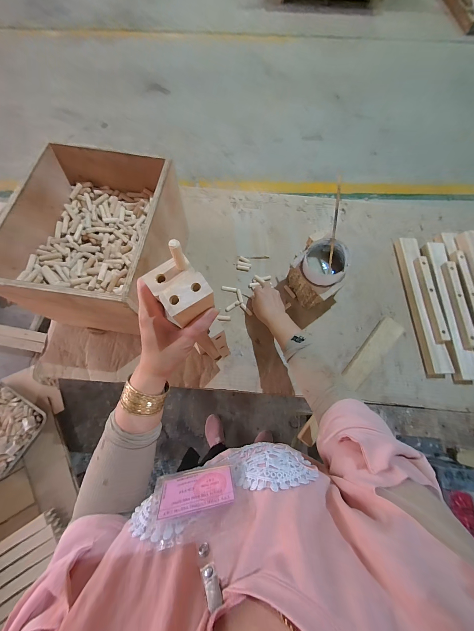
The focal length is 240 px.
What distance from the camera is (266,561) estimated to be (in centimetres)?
18.7

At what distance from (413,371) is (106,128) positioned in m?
2.79

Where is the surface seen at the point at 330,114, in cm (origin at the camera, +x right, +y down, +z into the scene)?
(84.4, -181.4, 218.7)

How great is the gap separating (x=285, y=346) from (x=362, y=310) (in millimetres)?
297

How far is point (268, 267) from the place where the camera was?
2.221 ft

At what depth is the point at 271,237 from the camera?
70.6 centimetres

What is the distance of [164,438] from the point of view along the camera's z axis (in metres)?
1.32

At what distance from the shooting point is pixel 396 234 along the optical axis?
721 mm

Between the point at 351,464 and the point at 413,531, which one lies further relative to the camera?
the point at 351,464

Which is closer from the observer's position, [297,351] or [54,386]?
[297,351]

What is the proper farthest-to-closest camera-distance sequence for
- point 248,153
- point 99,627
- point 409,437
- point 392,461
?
1. point 248,153
2. point 409,437
3. point 392,461
4. point 99,627

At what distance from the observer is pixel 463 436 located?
56.2cm

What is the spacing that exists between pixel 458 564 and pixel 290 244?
0.66 metres

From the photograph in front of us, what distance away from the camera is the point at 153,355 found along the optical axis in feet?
0.91

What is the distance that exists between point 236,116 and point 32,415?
2.48m

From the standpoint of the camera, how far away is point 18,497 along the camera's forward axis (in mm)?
1145

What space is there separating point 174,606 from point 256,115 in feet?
8.69

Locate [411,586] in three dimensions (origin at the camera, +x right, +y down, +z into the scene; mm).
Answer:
(112, 174, 156)

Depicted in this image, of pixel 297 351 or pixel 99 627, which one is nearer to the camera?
pixel 99 627

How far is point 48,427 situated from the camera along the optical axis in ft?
3.87

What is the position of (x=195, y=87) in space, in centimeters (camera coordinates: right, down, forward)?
(-33.4, -183.0, 194.6)

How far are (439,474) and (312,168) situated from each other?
208.7 cm

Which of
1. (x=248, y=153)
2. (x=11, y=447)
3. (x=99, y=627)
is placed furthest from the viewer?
(x=248, y=153)
